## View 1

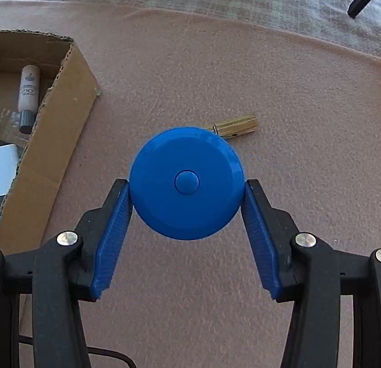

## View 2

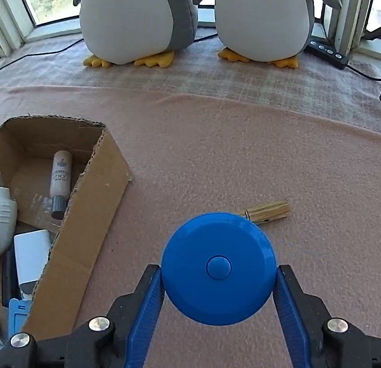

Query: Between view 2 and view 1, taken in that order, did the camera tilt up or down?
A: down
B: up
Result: A
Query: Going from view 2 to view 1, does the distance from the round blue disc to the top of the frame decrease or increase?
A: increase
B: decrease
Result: B
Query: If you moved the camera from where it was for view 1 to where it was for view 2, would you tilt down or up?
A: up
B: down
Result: A
